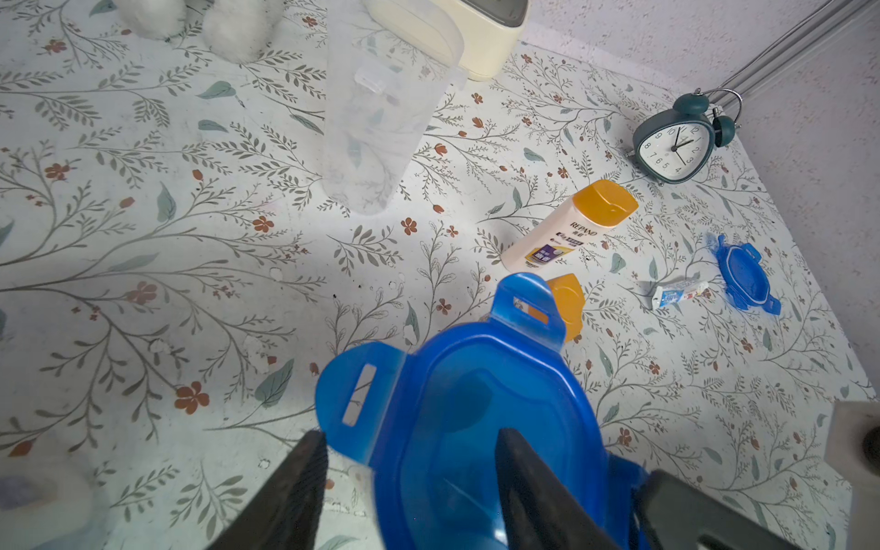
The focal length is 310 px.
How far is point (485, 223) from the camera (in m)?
0.321
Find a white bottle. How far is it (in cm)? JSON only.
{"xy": [594, 211], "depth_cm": 22.1}
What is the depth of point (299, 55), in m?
0.319
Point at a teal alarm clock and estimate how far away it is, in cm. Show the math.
Position in the image: (676, 138)
Endpoints: (671, 109), (711, 153)
Span in pixels = sqrt((711 - 671)**2 + (153 - 109)**2) = 59 px
Actual span ~ 7.3 cm
Depth = focal length * actual span / span in pixels = 310 * 7.3 / 59 = 38.4 cm
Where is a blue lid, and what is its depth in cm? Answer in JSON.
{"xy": [740, 268], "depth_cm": 43.5}
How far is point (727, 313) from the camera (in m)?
0.397
